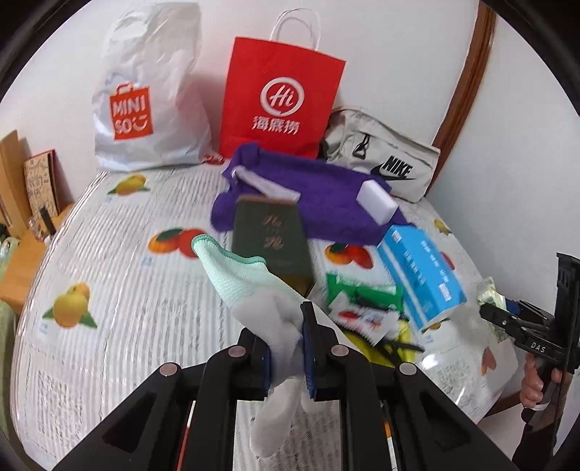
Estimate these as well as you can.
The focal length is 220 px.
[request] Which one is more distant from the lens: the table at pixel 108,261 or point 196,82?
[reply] point 196,82
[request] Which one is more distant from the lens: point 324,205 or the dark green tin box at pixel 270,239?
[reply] point 324,205
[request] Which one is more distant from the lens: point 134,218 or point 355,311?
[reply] point 134,218
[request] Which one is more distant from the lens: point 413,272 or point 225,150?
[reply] point 225,150
